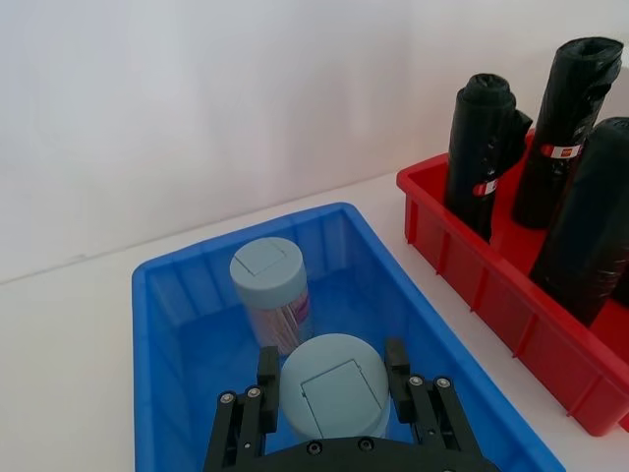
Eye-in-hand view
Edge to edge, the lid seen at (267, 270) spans 4.5 centimeters.
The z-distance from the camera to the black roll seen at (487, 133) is 25.3 centimeters.
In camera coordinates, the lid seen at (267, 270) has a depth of 24.7 centimeters.
